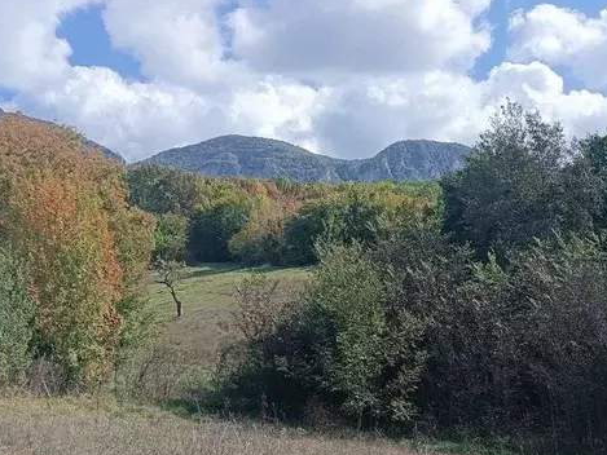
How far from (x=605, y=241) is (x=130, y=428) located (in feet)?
40.5

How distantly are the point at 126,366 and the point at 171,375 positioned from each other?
212cm

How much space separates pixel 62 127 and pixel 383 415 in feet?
67.1

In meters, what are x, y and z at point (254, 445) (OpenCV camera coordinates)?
(-0.66, 2.96, 10.80)

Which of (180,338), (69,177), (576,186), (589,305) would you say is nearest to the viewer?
(589,305)

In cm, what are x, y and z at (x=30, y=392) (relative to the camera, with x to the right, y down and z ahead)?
(-658, 401, 1973)

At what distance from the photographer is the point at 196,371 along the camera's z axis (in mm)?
23857

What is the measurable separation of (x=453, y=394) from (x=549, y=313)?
3154 mm

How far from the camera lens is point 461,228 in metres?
22.7

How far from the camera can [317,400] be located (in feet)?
63.7

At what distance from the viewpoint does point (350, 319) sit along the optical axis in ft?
61.0

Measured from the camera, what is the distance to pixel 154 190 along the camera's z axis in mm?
74467

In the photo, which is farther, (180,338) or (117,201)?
(180,338)

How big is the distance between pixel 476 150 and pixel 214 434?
12986 mm

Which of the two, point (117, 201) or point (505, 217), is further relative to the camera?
point (117, 201)

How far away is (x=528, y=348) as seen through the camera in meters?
17.4

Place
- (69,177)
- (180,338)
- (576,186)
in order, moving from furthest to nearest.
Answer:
(180,338)
(69,177)
(576,186)

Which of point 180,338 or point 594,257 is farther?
point 180,338

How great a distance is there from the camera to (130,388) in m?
21.9

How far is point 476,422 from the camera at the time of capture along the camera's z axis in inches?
702

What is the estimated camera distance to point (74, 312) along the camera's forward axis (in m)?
22.7

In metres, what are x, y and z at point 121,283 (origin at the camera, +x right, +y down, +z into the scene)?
(-5.74, 1.80, 25.66)

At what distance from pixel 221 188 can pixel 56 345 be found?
192 feet
